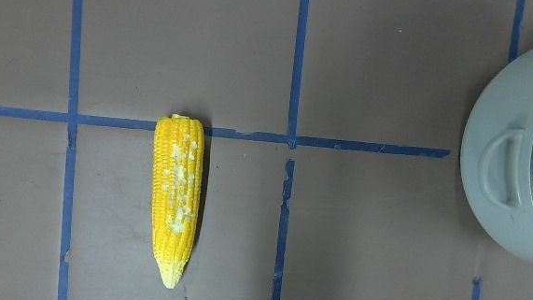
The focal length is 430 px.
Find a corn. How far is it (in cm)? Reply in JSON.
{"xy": [179, 134], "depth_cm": 44.2}
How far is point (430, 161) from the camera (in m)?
0.495
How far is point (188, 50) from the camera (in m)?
0.465
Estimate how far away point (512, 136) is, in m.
0.389
